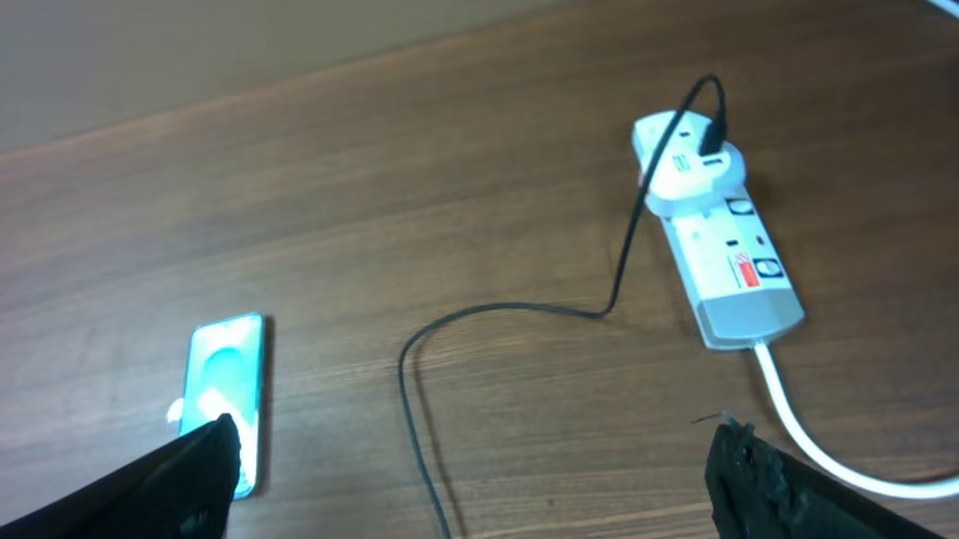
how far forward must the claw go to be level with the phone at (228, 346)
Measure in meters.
0.272
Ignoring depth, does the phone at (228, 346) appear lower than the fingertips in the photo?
no
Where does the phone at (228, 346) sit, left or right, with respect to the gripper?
left
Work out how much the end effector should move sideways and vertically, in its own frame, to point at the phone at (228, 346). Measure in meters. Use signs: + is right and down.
[-0.211, 0.160]
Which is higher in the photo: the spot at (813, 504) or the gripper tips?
the gripper tips
